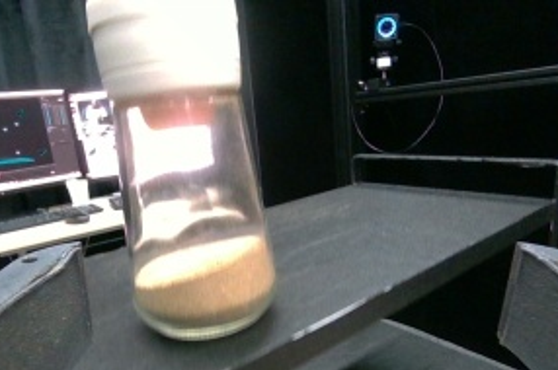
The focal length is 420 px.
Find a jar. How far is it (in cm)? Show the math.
Location: (192, 184)
Edges: (120, 174), (252, 155)
Span in the image = √((252 − 120)² + (174 − 155)²) = 133 px
True span ≈ 5.4 cm
Distance = focal length × true span / span in the image = 420 × 5.4 / 133 = 17.1 cm
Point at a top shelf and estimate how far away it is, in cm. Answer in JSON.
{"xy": [383, 242], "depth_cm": 27.8}
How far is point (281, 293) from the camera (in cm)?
21.9
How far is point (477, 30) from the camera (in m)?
1.141
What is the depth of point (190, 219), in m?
0.160
